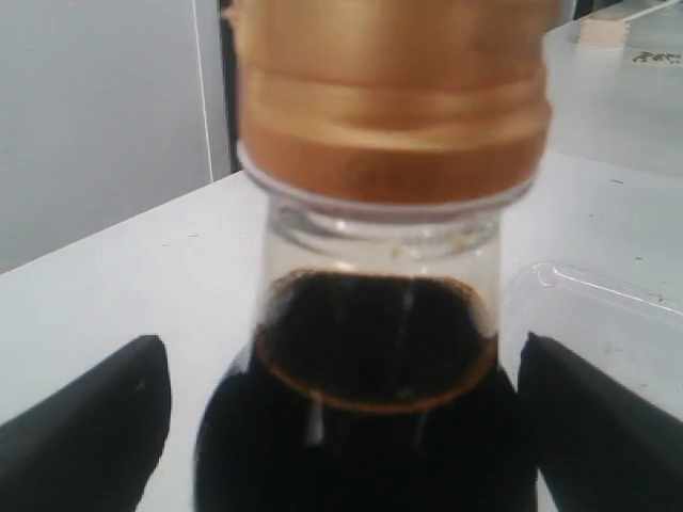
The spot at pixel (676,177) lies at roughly 60 centimetres from the camera.
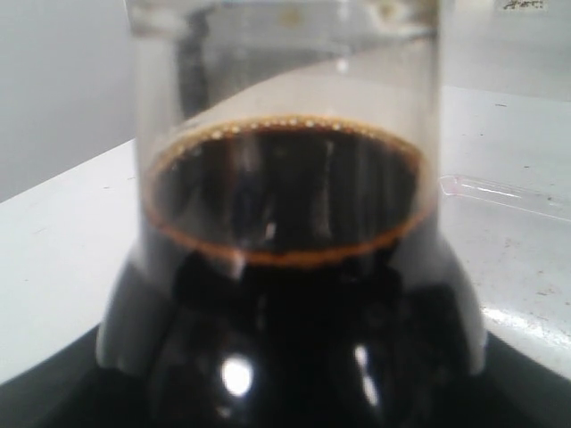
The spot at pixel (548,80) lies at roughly 63 centimetres from the camera.
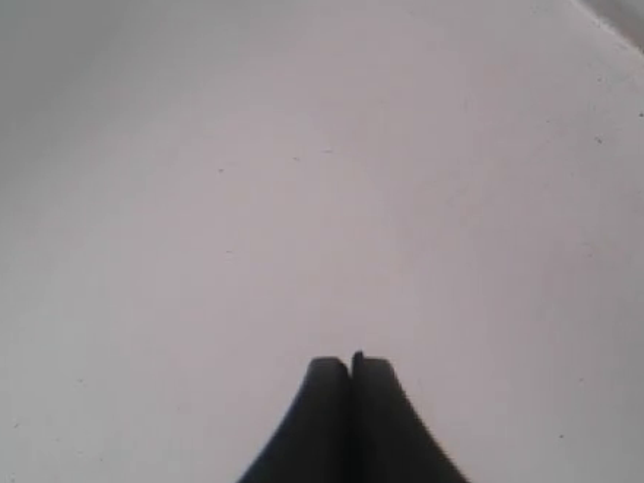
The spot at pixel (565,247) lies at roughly 38 centimetres from the camera.
